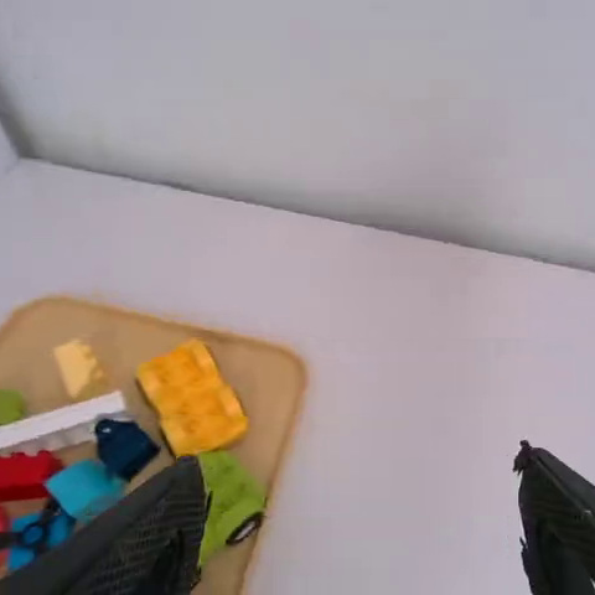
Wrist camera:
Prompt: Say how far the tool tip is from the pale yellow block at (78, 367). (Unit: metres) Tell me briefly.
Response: About 0.352 metres from the pale yellow block at (78, 367).

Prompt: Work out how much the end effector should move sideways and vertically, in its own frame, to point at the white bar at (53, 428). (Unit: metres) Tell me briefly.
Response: The gripper should go 0.211 metres left and 0.150 metres down.

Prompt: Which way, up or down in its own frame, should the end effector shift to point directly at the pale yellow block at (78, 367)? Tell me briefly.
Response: Go down.

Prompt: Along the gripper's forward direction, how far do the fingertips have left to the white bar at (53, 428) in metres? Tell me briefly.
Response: 0.187 metres or so.

